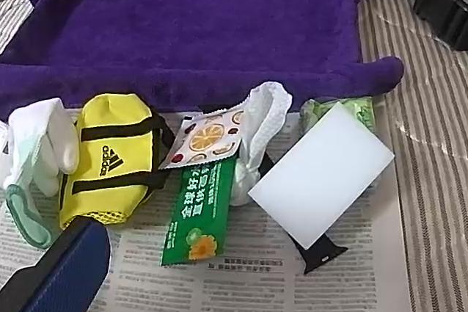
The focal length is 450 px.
Query: Give an estimate of the overall length of the sponge.
(A) 20 millimeters
(B) 81 millimeters
(C) 40 millimeters
(D) 164 millimeters
Result: (B) 81 millimeters
Query: Is the width of the sponge above 70 millimeters?
(A) No
(B) Yes
Result: (A) No
Query: Estimate the camera's range to the sponge.
(A) 273 millimeters
(B) 125 millimeters
(C) 57 millimeters
Result: (A) 273 millimeters
